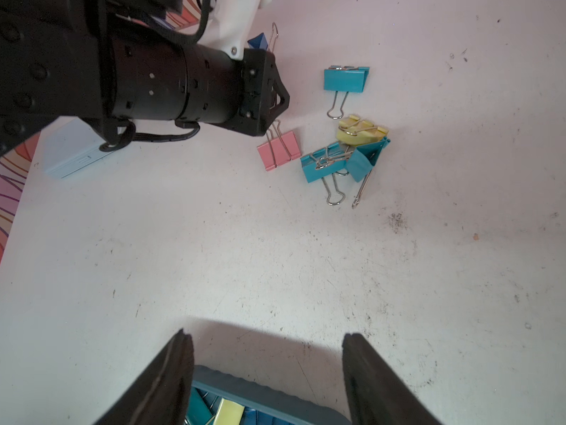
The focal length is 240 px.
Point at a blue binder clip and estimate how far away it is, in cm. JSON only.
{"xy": [343, 78], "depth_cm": 30.2}
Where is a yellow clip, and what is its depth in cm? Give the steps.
Position in the image: (357, 131)
Edge pixels: (339, 125), (379, 140)
Apparent span = √((379 - 339)² + (140 - 125)²) = 43 px
True span ≈ 5.0 cm
Depth = focal length × true span / apparent span = 240 × 5.0 / 43 = 27.9 cm
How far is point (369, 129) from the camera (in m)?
0.283
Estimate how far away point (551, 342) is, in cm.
20.1
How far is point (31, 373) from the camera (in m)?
0.366
